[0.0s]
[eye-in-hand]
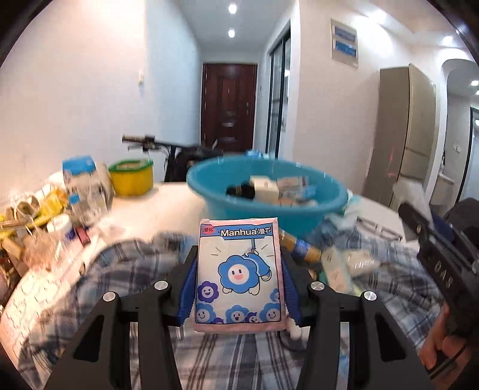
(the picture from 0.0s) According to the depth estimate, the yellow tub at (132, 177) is 45.0 centimeters from the camera.
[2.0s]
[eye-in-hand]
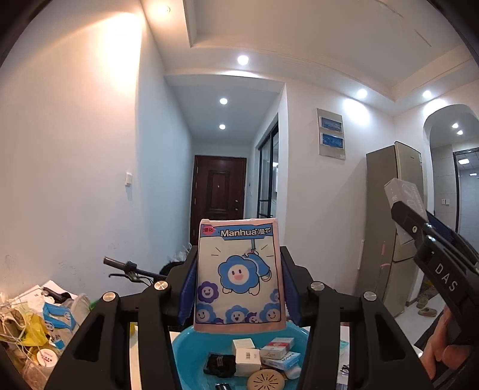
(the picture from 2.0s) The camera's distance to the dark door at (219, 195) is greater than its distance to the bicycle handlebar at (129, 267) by 351.1 centimeters.
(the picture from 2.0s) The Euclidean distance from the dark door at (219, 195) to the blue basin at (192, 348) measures 386.0 centimeters.
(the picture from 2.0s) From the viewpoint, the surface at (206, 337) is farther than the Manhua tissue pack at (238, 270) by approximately 28.4 centimeters.
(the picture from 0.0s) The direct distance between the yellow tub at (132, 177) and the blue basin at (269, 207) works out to 40.5 centimeters.
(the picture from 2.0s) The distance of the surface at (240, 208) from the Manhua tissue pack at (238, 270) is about 408.8 centimeters.
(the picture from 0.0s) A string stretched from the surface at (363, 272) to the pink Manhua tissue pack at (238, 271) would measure 25.0 centimeters.
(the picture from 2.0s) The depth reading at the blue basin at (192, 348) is 32.7 centimeters.
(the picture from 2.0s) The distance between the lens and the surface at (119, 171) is 102.8 centimeters.
